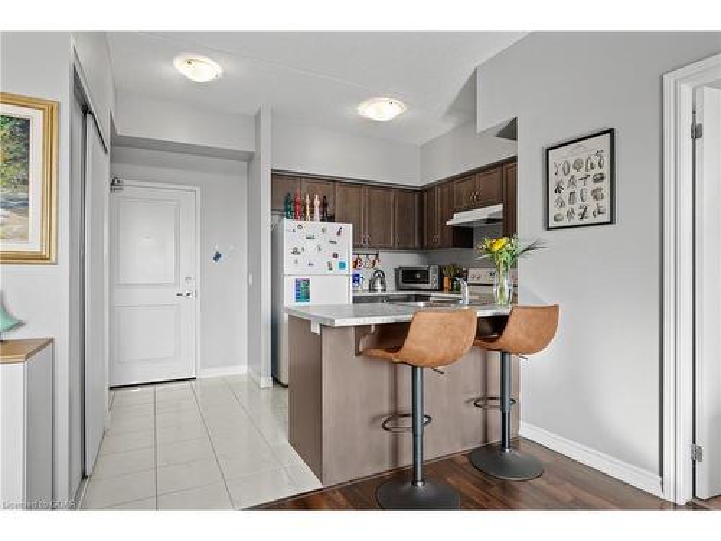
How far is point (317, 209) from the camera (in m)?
4.285
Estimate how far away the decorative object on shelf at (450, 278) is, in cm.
485.5
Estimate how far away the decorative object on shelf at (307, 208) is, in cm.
427.0
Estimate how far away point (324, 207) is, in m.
4.484
